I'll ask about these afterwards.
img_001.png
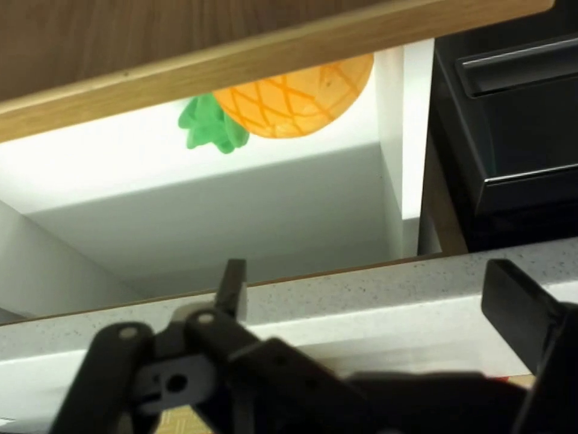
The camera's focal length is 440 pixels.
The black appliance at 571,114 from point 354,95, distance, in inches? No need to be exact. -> ~7in
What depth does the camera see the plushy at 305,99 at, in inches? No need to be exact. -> ~9in
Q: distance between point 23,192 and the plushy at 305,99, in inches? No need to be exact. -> ~12in
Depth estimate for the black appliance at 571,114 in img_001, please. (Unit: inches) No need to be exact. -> ~12in
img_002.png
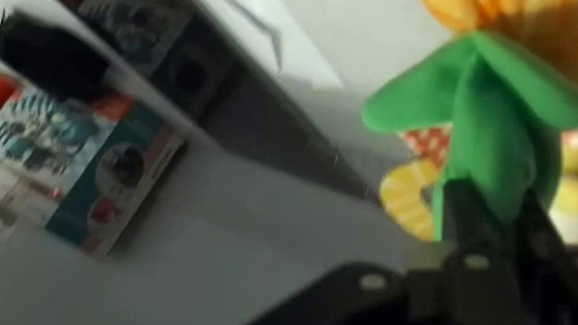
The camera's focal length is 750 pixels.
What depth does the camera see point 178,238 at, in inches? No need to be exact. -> ~48in
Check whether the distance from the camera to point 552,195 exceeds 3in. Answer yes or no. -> Yes
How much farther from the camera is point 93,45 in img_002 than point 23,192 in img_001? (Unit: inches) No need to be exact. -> 26in
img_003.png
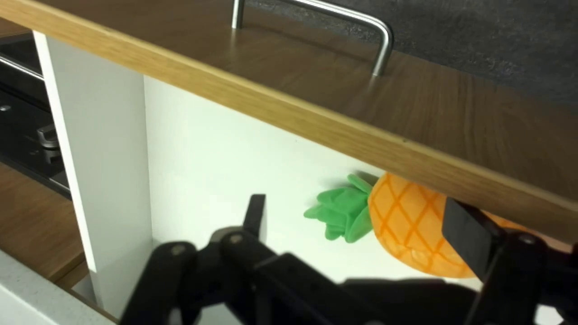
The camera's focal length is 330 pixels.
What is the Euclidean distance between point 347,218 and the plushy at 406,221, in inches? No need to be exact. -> ~3in
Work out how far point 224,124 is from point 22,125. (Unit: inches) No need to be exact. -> ~19in
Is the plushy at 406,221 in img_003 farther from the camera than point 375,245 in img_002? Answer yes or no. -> No
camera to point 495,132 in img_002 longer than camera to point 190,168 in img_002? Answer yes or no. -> No
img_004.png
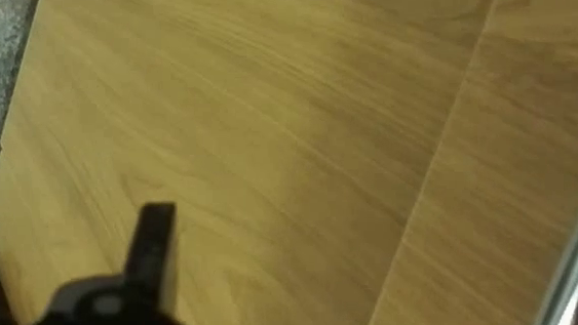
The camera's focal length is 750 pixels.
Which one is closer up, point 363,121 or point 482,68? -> Point 482,68
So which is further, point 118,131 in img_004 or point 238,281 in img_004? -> Point 118,131 in img_004
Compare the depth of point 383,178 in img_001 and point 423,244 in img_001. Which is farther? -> Point 383,178 in img_001
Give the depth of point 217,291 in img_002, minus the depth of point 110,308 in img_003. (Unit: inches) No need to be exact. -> 27in
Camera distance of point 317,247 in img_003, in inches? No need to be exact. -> ~14in
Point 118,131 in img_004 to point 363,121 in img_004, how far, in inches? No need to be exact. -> ~10in
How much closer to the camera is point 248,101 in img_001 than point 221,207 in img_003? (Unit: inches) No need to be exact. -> 6in
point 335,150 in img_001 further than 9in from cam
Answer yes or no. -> Yes
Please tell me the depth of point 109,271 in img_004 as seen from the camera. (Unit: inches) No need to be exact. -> ~20in
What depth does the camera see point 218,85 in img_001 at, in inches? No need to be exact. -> ~7in
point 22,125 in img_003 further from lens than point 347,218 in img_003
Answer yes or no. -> Yes
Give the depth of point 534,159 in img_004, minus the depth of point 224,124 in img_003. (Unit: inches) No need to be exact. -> -5in
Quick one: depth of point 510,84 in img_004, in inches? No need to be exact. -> ~9in
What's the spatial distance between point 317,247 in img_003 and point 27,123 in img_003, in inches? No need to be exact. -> ~23in
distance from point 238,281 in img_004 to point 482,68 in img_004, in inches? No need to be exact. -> ~7in
